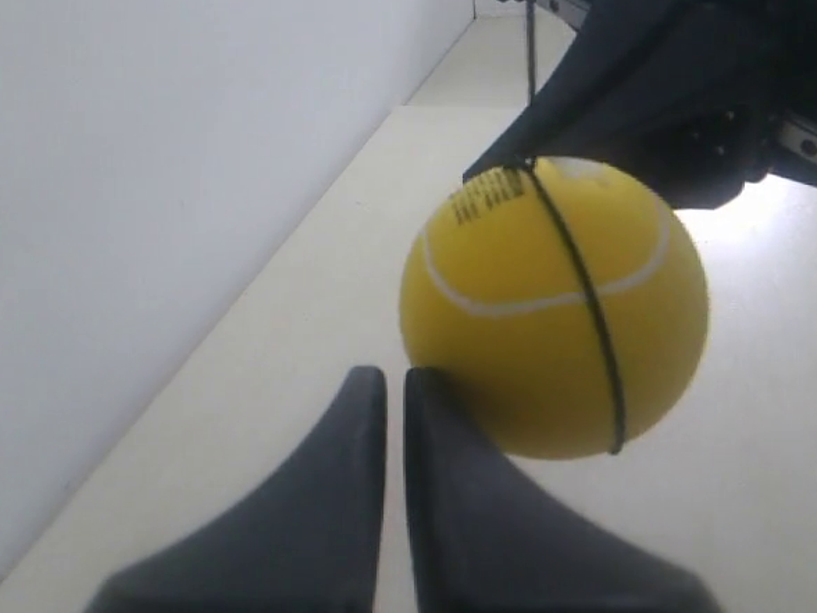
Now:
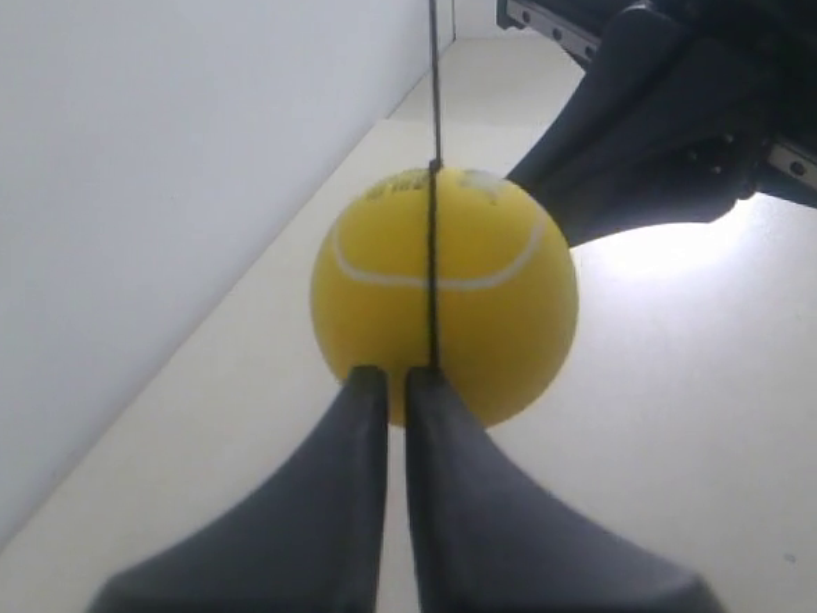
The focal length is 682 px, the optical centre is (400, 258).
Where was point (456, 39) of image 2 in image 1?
[477, 18]
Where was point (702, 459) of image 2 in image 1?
[739, 463]
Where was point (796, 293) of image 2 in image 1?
out of view
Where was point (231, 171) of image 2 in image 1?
[239, 170]
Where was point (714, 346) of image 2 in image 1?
[752, 338]
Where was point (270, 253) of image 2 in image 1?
[285, 251]
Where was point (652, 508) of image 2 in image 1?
[684, 517]
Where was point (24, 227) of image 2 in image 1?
[18, 241]
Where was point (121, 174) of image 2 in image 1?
[121, 180]
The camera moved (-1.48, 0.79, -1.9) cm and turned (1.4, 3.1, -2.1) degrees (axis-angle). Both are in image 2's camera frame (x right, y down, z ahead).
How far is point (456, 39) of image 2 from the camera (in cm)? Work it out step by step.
Match in image 1: (477, 18)
Lens distortion: small
With the camera's turn undone = (477, 18) rotated by (-1.4, -3.1, 2.1) degrees = (448, 40)
Shift in x = 448 - 456 = -8 px, too small to triangulate
Depth ~ 109.0 cm
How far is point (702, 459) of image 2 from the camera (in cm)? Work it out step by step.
Match in image 1: (739, 463)
Lens distortion: small
With the camera's turn undone = (739, 463) rotated by (-1.4, -3.1, 2.1) degrees = (689, 487)
Shift in y = 487 - 459 = 28 px
Pixels from centre = 487 - 258 = 229 px
Depth = (focal length * move down - pixels from centre * move ahead) / shift = (682 * 0.79 - 229 * (-1.9)) / 28 = (538.78 - (-435.1)) / 28 = 973.88 / 28 = 34.8 cm
